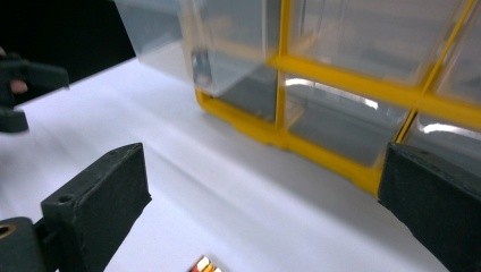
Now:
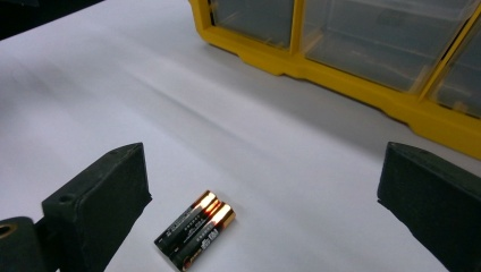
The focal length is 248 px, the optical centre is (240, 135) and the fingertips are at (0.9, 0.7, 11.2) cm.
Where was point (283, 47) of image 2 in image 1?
[270, 121]
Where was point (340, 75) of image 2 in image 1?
[317, 150]
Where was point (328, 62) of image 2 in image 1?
[307, 138]
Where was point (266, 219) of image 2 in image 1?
out of view
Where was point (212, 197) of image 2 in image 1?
[206, 262]
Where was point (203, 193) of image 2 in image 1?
[199, 257]
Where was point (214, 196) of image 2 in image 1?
[208, 261]
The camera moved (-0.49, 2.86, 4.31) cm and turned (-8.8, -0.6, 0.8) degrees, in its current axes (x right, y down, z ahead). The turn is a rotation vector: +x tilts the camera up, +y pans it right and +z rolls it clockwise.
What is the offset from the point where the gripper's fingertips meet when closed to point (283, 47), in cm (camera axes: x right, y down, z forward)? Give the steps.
Same point in image 1: (270, 121)
Lens distortion: small
Corrected for the turn = (270, 121) rotated by (8.8, 0.6, -0.8) degrees = (273, 82)
Parallax in y = 82 - 47 = 35 px
Pixels from centre = 82 - 135 = -53 px
Depth = (focal length × move down - pixels from centre × move ahead) / parallax = (248 × 2.86 - (-53) × 4.31) / 35 = (709.28 - (-228.43)) / 35 = 937.71 / 35 = 26.8 cm
Right of the camera ≈ 4.7 cm
Down from the camera ≈ -9.7 cm
From the fingertips = (right, down, depth) - fingertips = (4.7, -9.7, 26.8) - (0.9, 0.7, 11.2) = (3.8, -10.4, 15.6) cm
Would the fingertips close on that exact spot? no
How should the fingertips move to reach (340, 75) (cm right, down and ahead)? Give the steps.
Same point in image 1: (317, 150)
Lens distortion: small
Corrected for the turn = (317, 150) rotated by (8.8, 0.6, -0.8) degrees = (320, 111)
Parallax in y = 111 - 75 = 36 px
Pixels from centre = 111 - 135 = -24 px
Depth = (focal length × move down - pixels from centre × move ahead) / parallax = (248 × 2.86 - (-24) × 4.31) / 36 = (709.28 - (-103.44)) / 36 = 812.72 / 36 = 22.6 cm
Right of the camera ≈ 9.3 cm
Down from the camera ≈ -5.6 cm
From the fingertips = (right, down, depth) - fingertips = (9.3, -5.6, 22.6) - (0.9, 0.7, 11.2) = (8.4, -6.3, 11.4) cm
Would the fingertips close on that exact spot? no
